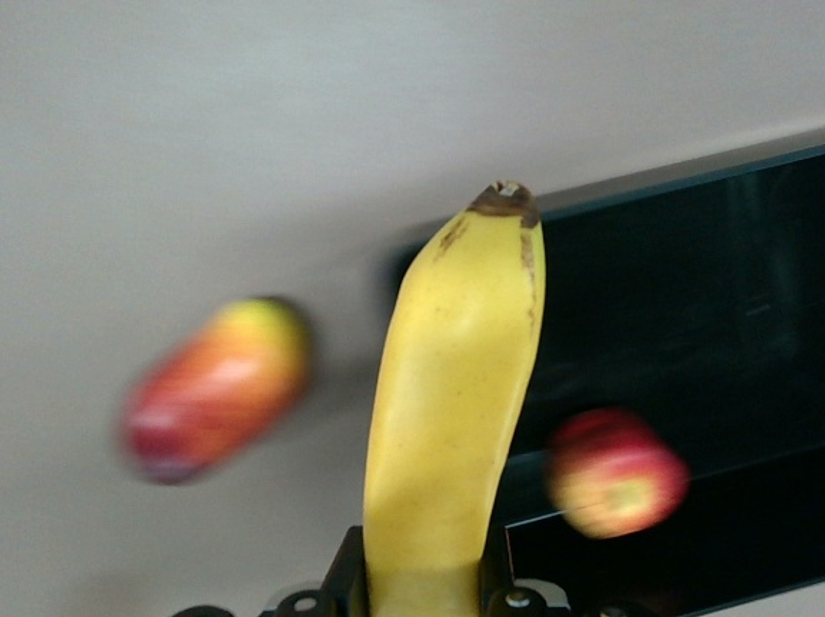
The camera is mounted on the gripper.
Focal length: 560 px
In this image, is the mango at <215, 390> narrower than 90 mm?
[A] No
[B] Yes
=> B
What is the length of the mango at <215, 390> at its widest or tallest, whichever is longer?
[A] 120 mm
[B] 259 mm
[C] 176 mm
=> A
Work out how far the apple at <616, 473> is from the banana at <445, 427>.
[A] 204 mm
[B] 397 mm
=> A
I'd like to know which is nearer the camera: the mango at <215, 390> or the banana at <445, 427>.
[A] the mango
[B] the banana
=> B
